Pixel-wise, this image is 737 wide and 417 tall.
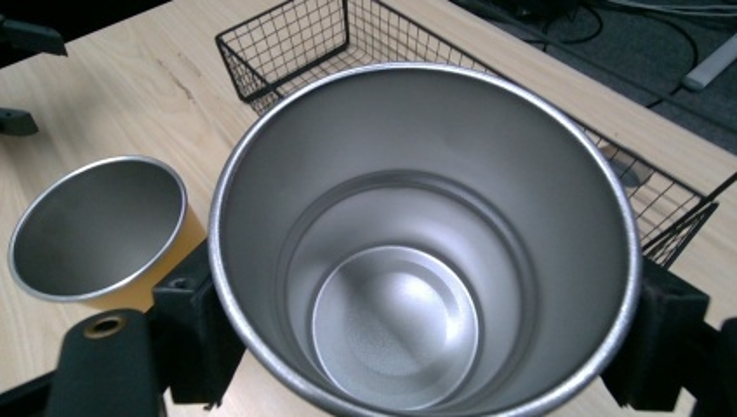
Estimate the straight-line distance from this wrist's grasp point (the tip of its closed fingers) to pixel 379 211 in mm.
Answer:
10

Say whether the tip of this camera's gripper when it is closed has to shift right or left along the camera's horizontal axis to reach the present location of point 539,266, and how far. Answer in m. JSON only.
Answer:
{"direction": "right", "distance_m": 0.032}

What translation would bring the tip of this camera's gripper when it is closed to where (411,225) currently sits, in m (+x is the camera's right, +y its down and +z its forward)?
(0.005, -0.001, 0.010)

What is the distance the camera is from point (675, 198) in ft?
1.049

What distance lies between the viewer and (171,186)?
0.219 m

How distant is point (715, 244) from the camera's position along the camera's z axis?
0.971 ft

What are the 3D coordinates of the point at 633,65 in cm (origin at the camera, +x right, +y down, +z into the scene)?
(99.6, -53.8, 140.6)

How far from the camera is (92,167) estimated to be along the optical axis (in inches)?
8.32

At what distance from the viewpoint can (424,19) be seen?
18.43 inches

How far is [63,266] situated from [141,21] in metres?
0.409

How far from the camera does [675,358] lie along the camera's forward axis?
6.6cm

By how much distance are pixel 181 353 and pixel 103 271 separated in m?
0.215

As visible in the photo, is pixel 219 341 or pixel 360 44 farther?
pixel 360 44

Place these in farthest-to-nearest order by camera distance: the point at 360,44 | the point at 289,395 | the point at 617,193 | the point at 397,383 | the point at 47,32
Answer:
the point at 360,44, the point at 47,32, the point at 289,395, the point at 397,383, the point at 617,193

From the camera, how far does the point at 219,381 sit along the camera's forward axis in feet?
0.243

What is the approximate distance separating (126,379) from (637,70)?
1.772 metres

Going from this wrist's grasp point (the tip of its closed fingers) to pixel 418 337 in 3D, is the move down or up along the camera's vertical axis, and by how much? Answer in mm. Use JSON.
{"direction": "down", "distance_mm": 32}

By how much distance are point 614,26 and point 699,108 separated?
0.489 meters

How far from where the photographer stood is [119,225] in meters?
0.241

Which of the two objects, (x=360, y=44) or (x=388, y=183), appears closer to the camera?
(x=388, y=183)

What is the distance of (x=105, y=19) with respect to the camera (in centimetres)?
57.3

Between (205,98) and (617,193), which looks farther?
(205,98)

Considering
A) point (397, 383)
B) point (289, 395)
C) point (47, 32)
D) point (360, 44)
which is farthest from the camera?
point (360, 44)

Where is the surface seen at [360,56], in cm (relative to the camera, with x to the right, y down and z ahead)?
(-0.8, -17.3, 43.0)

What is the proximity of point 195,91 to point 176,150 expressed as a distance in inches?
3.34

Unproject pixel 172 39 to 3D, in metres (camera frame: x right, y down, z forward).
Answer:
(-0.241, -0.209, 0.463)

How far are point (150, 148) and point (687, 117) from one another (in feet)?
5.179
